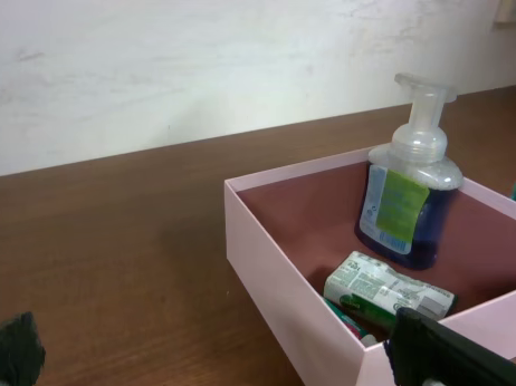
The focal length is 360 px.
how far left-right is the box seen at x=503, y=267 relative to the hand
In mm, please. Use a full sentence. The left-right offset of the box with respect to the end effector is 229mm right.
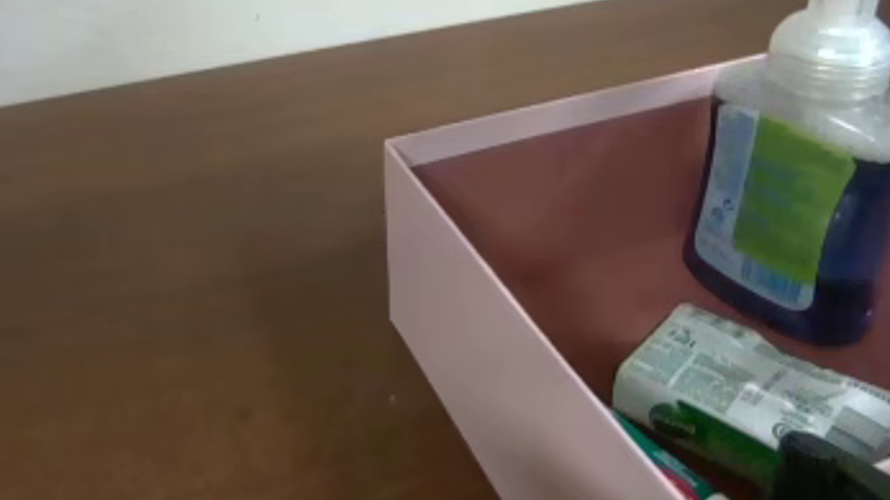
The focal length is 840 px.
how far left-right is the box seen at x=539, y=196 relative to the hand
In mm, please. Use a full sentence. The left-right offset of the box with respect to the end effector is 75mm right.
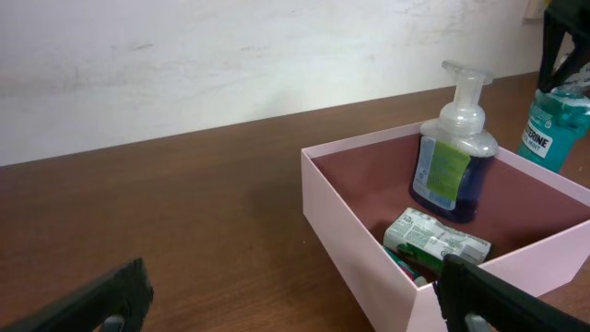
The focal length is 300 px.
how far left-right is the box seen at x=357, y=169 relative to the hand
In mm, please. Use a full sentence. The left-right offset of the box with respect to the end effector is 75mm right.
